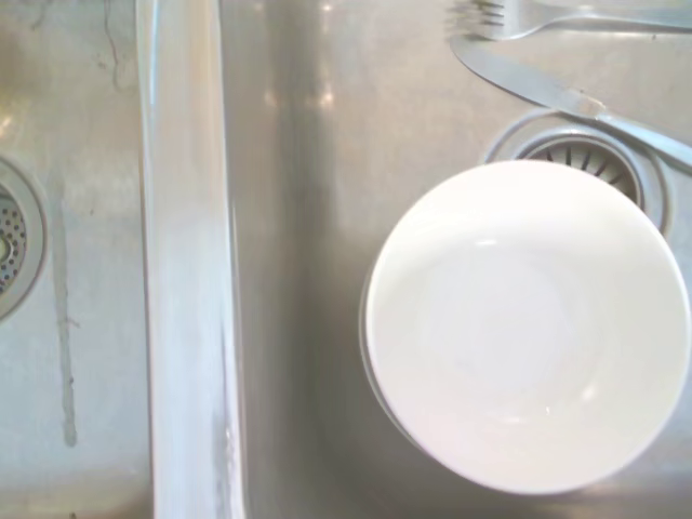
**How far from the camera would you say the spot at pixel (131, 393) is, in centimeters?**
42.4

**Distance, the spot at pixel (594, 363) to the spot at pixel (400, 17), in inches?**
10.0

